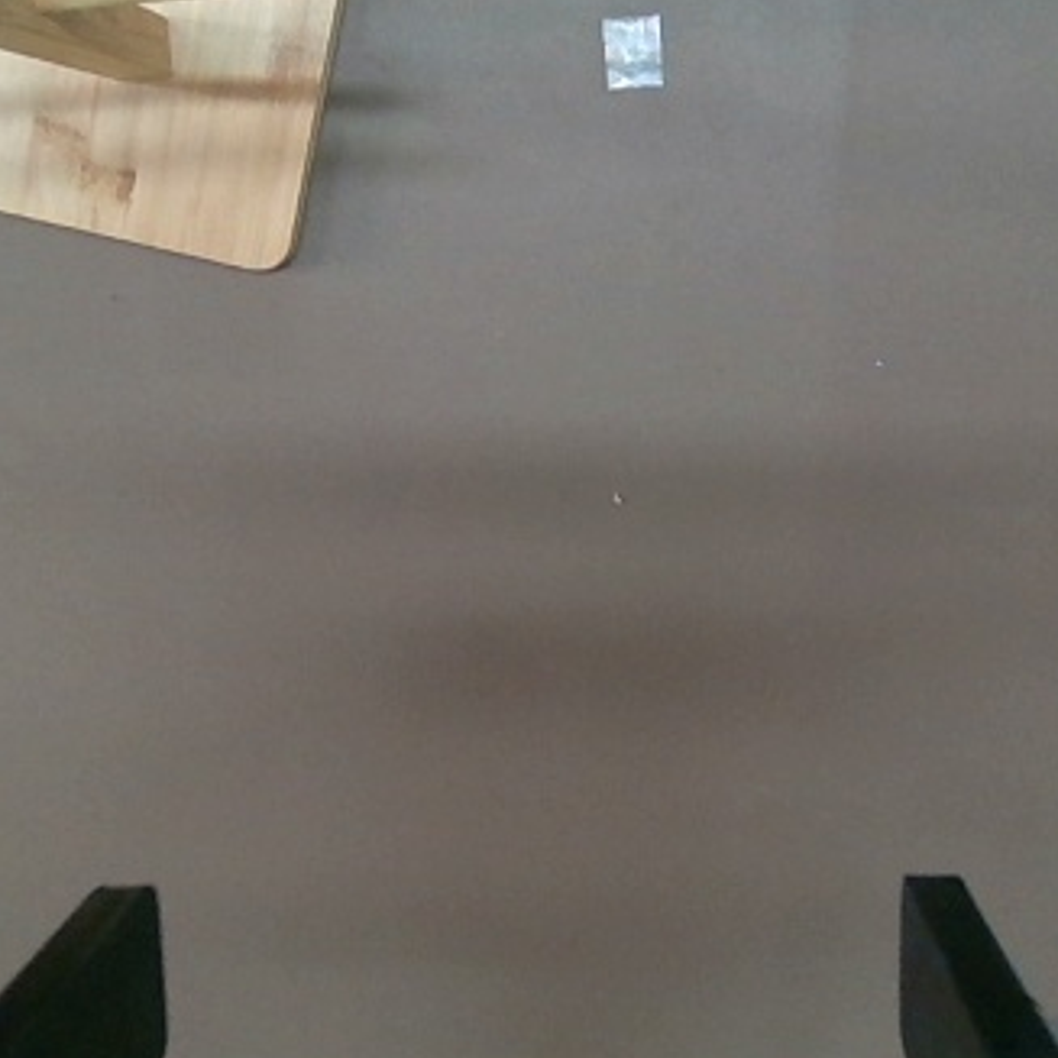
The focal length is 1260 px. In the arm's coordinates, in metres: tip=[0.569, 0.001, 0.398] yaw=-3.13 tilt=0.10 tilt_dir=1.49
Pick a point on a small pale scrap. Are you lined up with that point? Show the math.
Small pale scrap: at (632, 46)
Spot straight below the gripper: (604, 404)
Gap right in the picture ≈ 0.016 m
Gap up in the picture ≈ 0.155 m
Picture right, in the arm's axes = (cos(yaw), sin(yaw)) = (cos(-3.13), sin(-3.13)) = (-1.000, -0.012)
Picture up, in the arm's axes = (-sin(yaw), cos(yaw)) = (0.012, -1.000)
Move = gap right × picture right + gap up × picture up = 0.016 × (-1.000, -0.012) + 0.155 × (0.012, -1.000) = (-0.014, -0.155) m
New position = tip + move = (0.569, 0.001) + (-0.014, -0.155) = (0.555, -0.154) m
Length of the move = √((-0.014)² + (-0.155)²) = 0.156 m
Lined up (within 0.02 m)? 0.156 ≥ 0.02, so no
